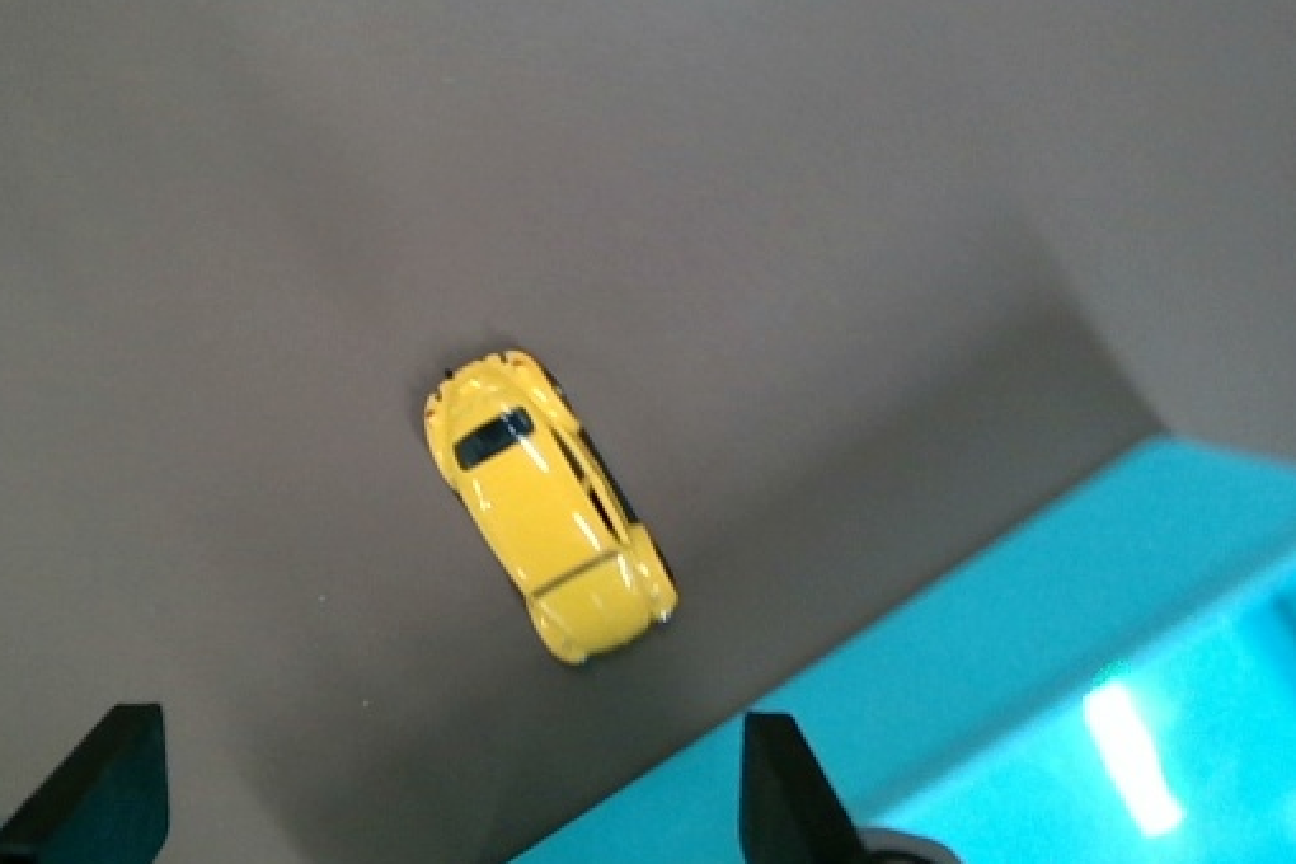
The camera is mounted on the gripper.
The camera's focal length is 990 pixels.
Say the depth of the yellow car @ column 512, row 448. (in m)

I'd estimate 0.300 m.

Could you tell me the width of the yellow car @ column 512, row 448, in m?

That'd be about 0.044 m.

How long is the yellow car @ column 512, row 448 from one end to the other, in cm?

Maybe 10.4 cm.

